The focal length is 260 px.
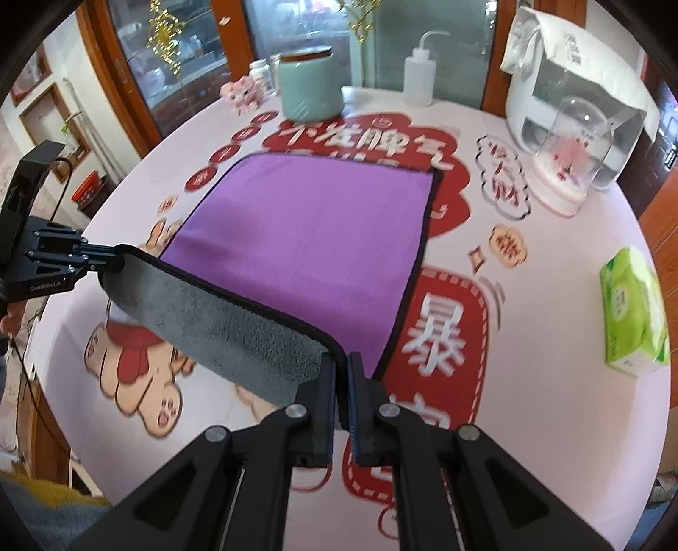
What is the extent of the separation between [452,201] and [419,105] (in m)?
0.31

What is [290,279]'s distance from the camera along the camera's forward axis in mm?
239

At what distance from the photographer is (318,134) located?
36.9cm

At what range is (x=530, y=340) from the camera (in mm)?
195

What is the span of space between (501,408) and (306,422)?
18.8 cm

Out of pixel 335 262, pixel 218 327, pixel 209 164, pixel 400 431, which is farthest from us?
pixel 209 164

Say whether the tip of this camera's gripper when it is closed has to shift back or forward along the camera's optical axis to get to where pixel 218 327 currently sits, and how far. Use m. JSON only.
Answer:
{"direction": "forward", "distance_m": 0.021}

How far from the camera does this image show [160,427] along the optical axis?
181 mm

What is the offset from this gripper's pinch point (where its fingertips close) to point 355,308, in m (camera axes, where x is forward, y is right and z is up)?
(0.092, 0.012, 0.022)

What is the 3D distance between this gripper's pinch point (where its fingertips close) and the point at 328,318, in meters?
0.09

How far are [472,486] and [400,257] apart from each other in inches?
8.41

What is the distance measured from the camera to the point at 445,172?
0.996ft

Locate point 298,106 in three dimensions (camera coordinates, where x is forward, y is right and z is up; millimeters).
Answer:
(351, -70, 311)

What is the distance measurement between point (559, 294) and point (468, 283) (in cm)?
12.2

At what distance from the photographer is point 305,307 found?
0.740ft

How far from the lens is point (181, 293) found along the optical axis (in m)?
0.17

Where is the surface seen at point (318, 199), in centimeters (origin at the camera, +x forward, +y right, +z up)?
(28.4, -2.5, 10.5)

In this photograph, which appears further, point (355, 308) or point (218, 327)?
point (355, 308)

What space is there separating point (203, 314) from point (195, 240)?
6.48 inches

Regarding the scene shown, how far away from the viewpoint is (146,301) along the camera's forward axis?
18.2cm

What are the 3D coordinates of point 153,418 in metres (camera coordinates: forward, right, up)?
(0.185, -0.186, -0.126)

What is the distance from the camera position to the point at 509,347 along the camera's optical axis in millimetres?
195

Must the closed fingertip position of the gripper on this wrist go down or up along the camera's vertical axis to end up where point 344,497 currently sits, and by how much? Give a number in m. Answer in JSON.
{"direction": "down", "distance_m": 0.122}

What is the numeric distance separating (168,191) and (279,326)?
37.7 cm

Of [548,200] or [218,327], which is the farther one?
[548,200]

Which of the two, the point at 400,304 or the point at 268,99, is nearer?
the point at 400,304

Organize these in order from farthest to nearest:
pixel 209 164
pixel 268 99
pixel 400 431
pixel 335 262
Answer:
pixel 268 99, pixel 209 164, pixel 335 262, pixel 400 431
